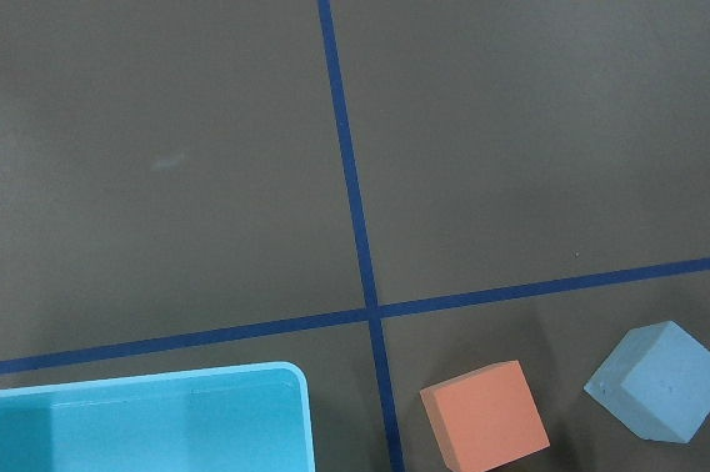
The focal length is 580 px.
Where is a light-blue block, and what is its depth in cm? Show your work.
Position in the image: (659, 381)
Opposite edges: (616, 346), (704, 418)
Apparent span = √((704 − 616)² + (418 − 346)²) = 114 px
Physical span ≈ 7.7 cm
Distance = focal length × physical span ÷ apparent span = 580 × 7.7 ÷ 114 = 39.2 cm
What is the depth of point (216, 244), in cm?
45.0
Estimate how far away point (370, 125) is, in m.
0.470
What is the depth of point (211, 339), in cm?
44.0
